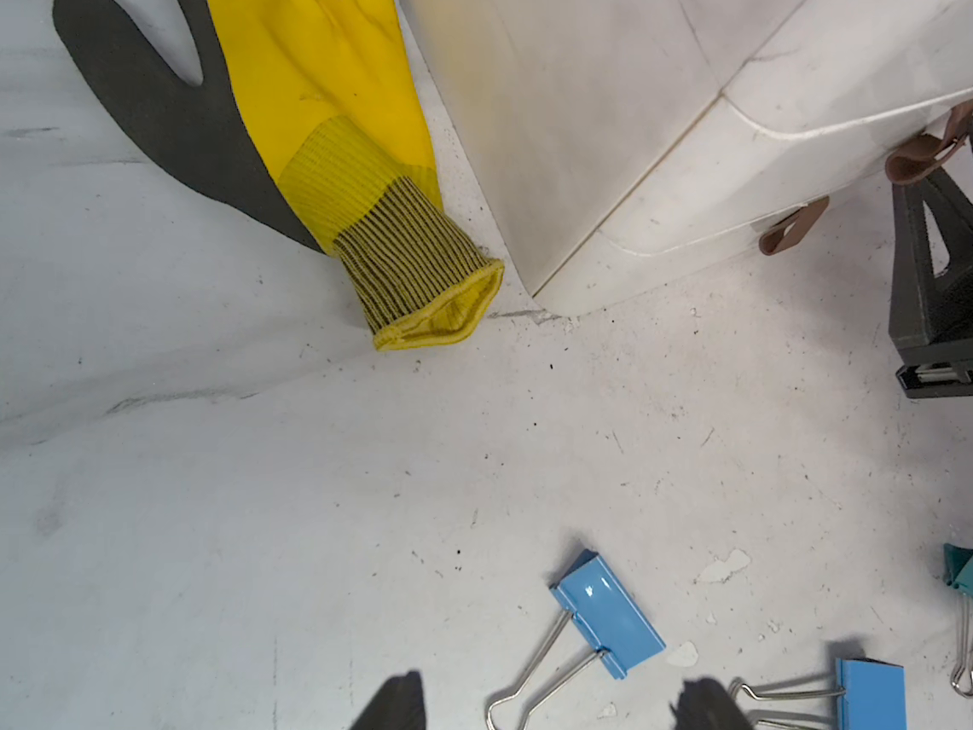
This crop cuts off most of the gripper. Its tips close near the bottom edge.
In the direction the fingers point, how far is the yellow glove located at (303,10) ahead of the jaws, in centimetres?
23
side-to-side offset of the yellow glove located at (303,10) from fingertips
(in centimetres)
11 left
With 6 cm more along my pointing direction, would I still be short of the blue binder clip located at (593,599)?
Yes
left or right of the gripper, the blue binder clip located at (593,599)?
right
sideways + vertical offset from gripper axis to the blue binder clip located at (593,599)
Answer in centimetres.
1 right; 11 down
